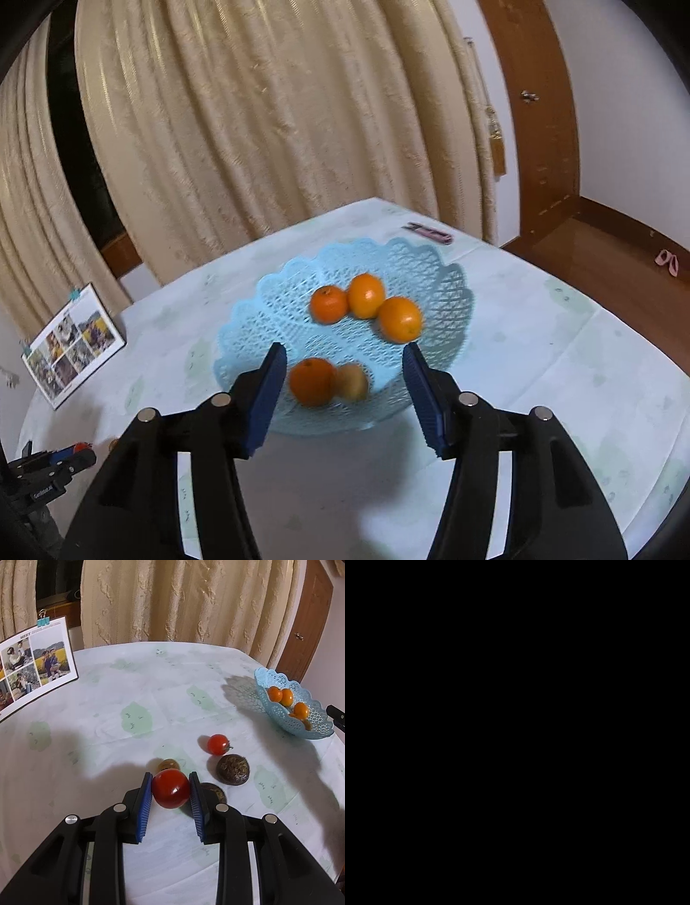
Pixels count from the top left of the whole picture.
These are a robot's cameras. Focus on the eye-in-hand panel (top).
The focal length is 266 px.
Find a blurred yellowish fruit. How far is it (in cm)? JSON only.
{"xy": [353, 382], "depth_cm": 17.2}
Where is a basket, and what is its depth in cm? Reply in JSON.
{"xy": [259, 302], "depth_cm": 26.5}
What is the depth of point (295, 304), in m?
0.282
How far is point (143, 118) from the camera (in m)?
0.426
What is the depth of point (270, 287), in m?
0.275
